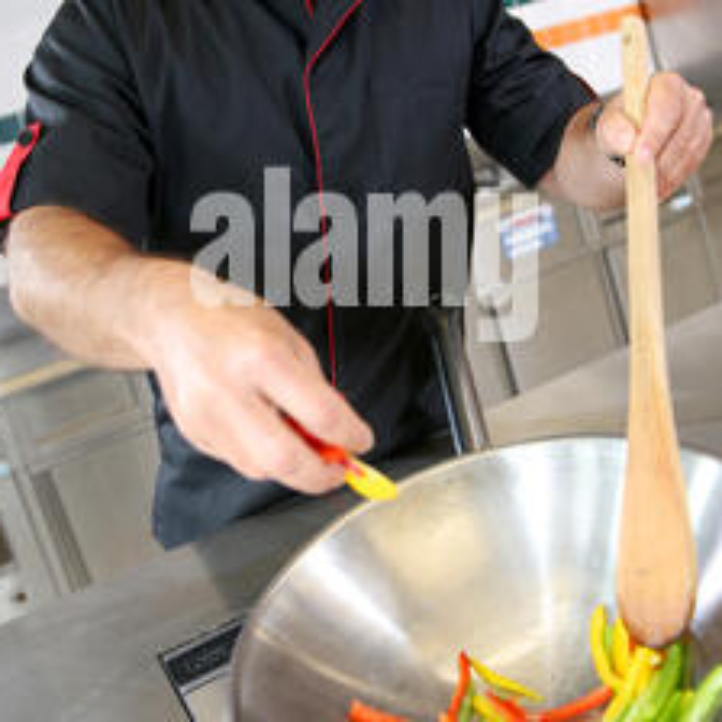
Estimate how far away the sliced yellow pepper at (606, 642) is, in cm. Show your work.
Edge pixels: (600, 605), (611, 689)
Real span ≈ 5.8 cm
Apparent span = √((611 - 600)² + (689 - 605)²) = 85 px
Focal length ≈ 1020 px
Depth = focal length × real span / apparent span = 1020 × 5.8 / 85 = 69.6 cm
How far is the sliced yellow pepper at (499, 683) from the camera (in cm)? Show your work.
Edge pixels: (469, 664), (538, 699)
Real span ≈ 5.6 cm
Apparent span = √((538 - 469)² + (699 - 664)²) = 77 px
Depth = focal length × real span / apparent span = 1020 × 5.6 / 77 = 74.2 cm
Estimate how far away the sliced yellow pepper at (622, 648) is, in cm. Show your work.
Edge pixels: (620, 620), (620, 677)
Real span ≈ 4.0 cm
Apparent span = 677 - 620 = 57 px
Depth = focal length × real span / apparent span = 1020 × 4.0 / 57 = 71.6 cm
